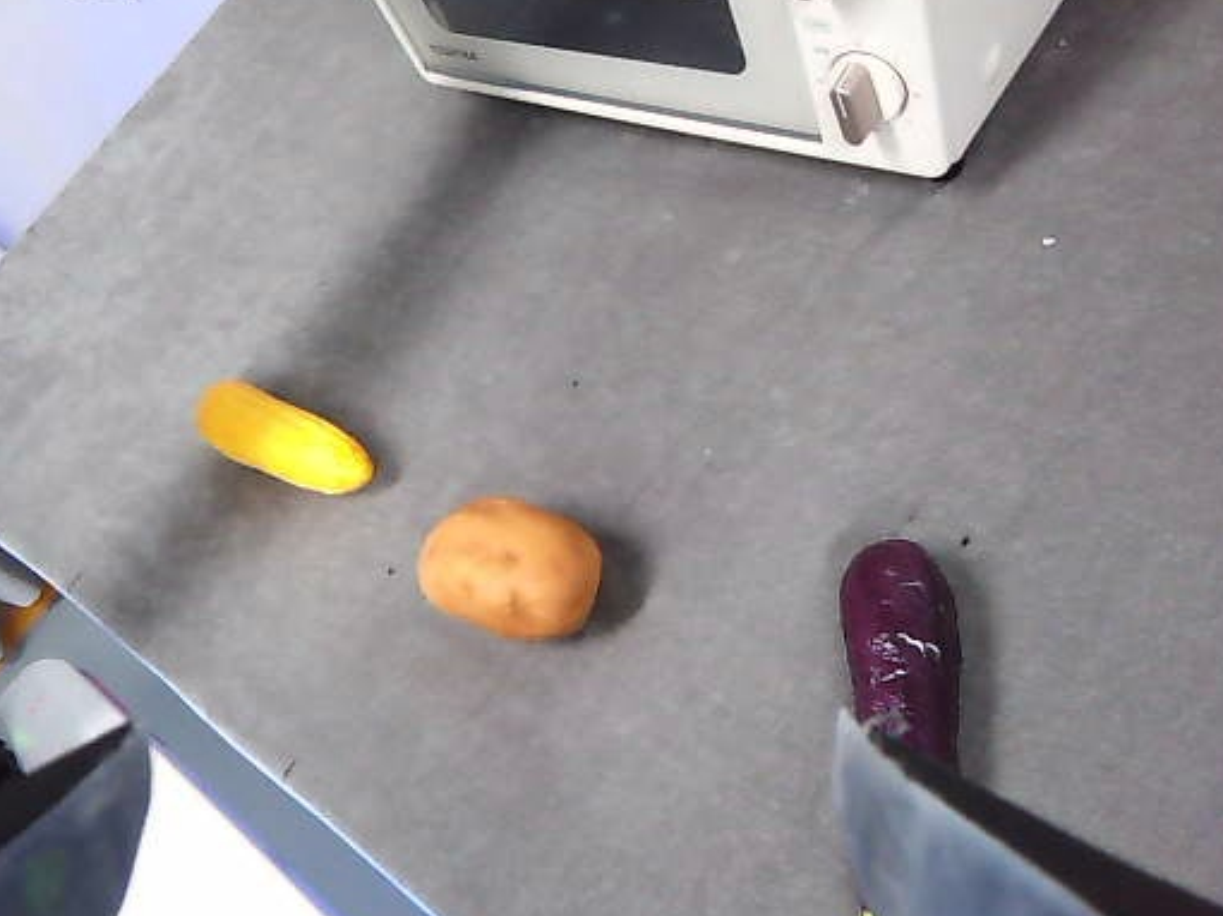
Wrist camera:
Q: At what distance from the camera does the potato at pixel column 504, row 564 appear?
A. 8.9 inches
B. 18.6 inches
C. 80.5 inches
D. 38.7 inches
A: B
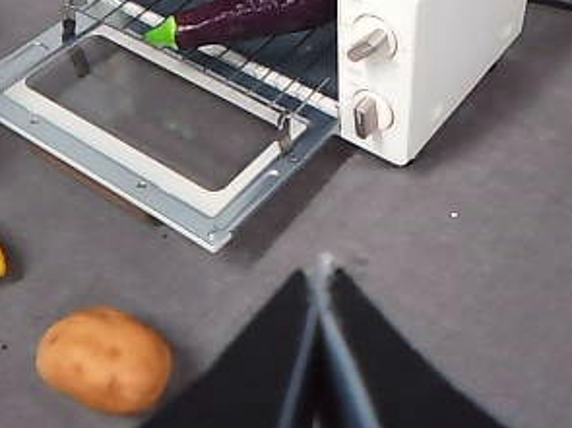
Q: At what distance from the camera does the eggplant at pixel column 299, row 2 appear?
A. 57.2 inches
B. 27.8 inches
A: B
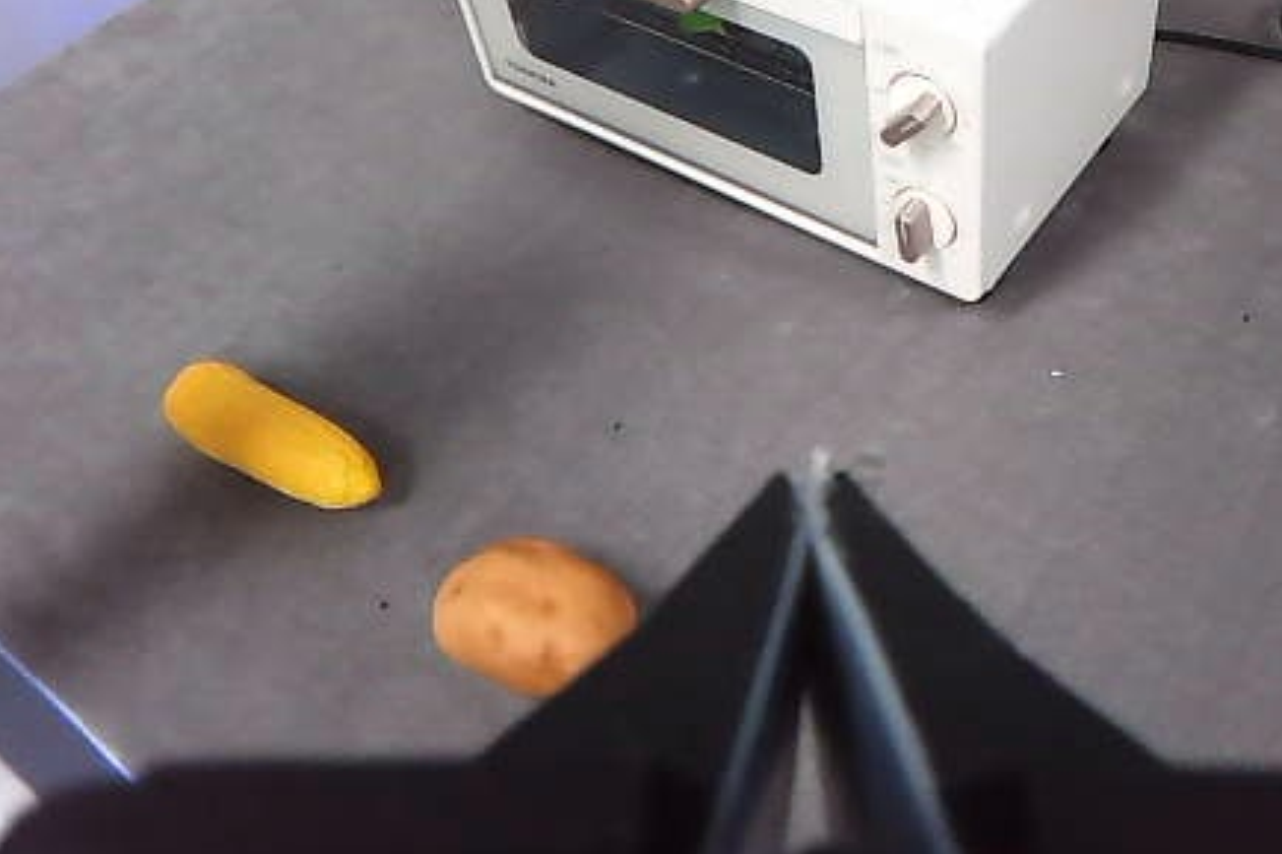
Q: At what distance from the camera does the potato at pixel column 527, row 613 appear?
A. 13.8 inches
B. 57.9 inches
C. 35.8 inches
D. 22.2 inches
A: D
